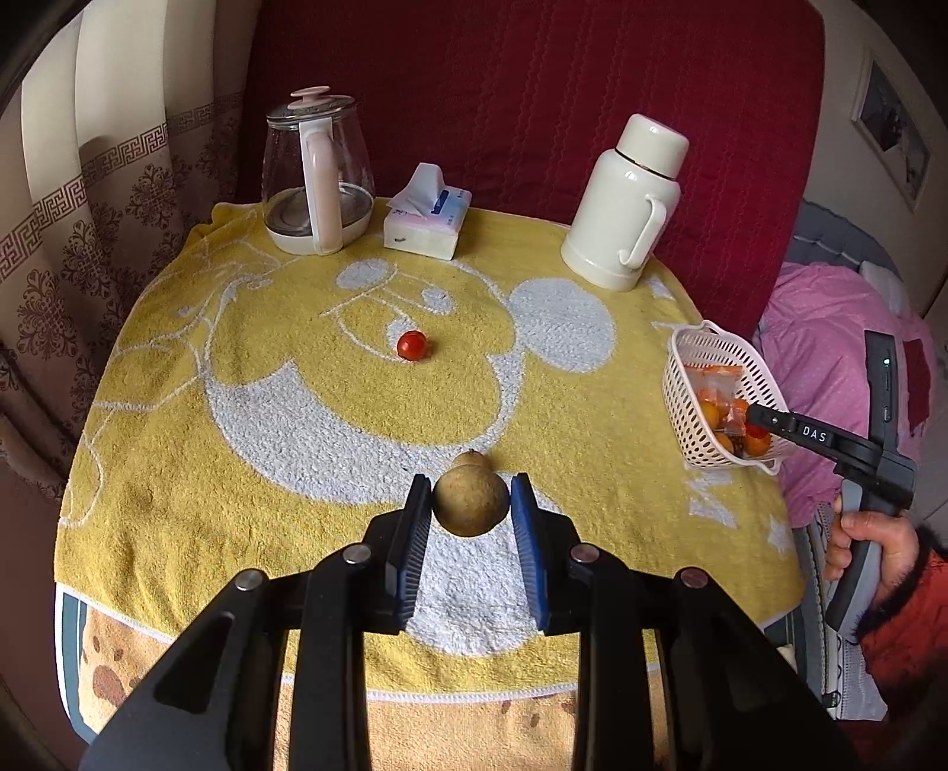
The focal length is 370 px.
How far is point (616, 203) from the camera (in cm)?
38.2
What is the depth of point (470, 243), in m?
0.474
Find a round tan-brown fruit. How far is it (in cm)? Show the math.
Location: (471, 502)
Endpoints: (437, 520), (498, 475)
Apparent size = sqrt((498 - 437)**2 + (520 - 475)**2) = 76 px
True size ~ 2.4 cm
Distance from the camera = focal length * true size / apparent size = 370 * 2.4 / 76 = 11.7 cm
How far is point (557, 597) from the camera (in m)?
0.066
